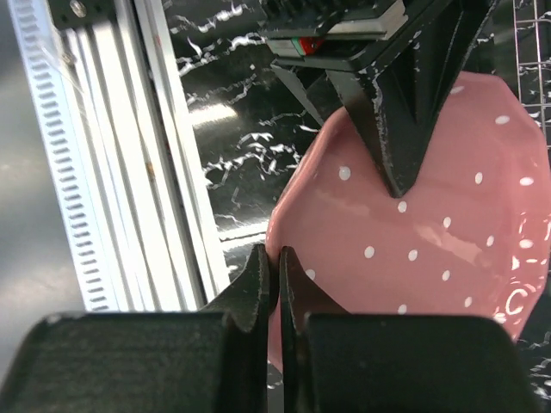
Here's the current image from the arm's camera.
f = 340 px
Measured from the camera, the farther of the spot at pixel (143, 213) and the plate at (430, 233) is the spot at pixel (143, 213).
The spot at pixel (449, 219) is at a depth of 19.6 centimeters.
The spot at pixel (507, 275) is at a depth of 22.3 centimeters.
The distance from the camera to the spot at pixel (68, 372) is 3.0 centimeters.
